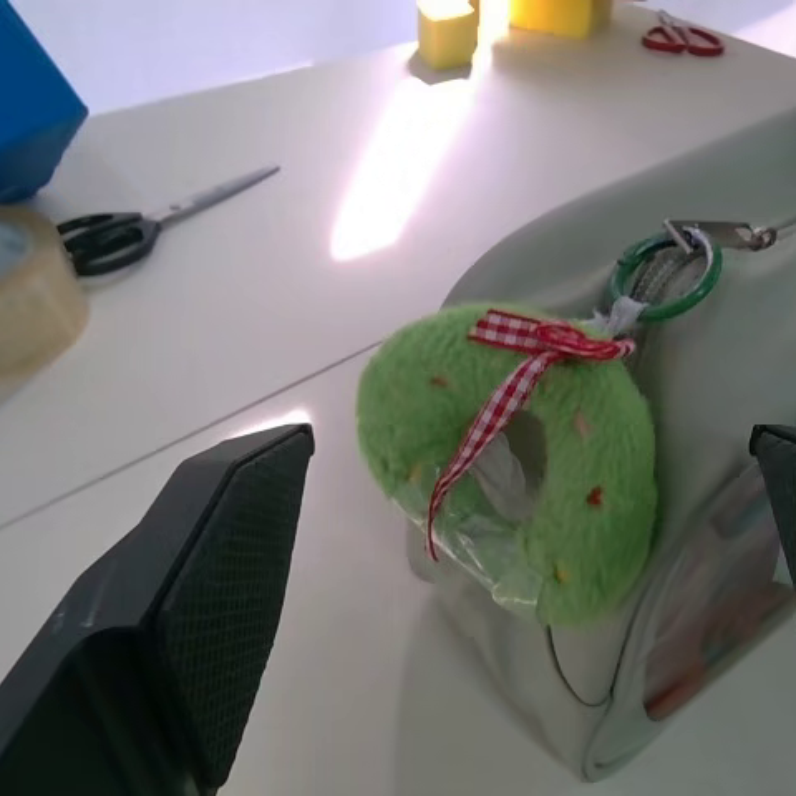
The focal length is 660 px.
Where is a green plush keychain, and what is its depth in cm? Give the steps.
Position in the image: (468, 373)
Edge pixels: (507, 310), (507, 599)
Size in pixels = 599 - 310 = 289 px
Physical size ~ 6.1 cm
Distance from the camera = focal length * physical size / size in pixels = 660 * 6.1 / 289 = 13.9 cm
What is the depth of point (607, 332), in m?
0.132
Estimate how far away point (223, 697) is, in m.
0.070
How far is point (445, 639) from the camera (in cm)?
23.7
